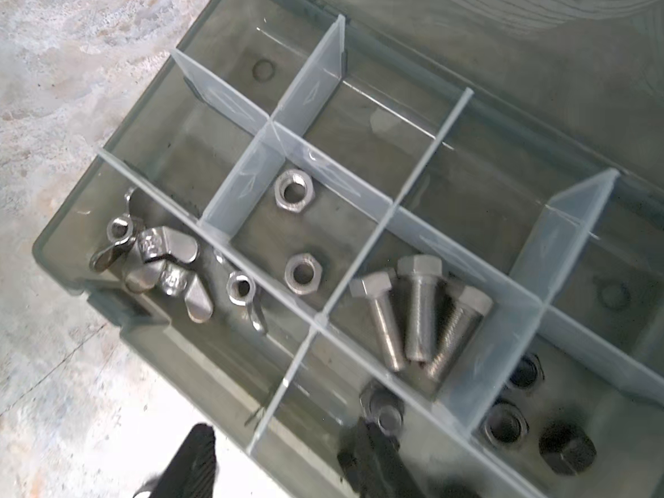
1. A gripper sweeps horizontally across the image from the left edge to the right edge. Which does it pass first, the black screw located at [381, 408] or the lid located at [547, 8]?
the black screw
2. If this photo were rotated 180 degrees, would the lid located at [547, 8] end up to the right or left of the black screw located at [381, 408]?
left
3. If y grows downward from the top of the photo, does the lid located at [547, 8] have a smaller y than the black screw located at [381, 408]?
yes
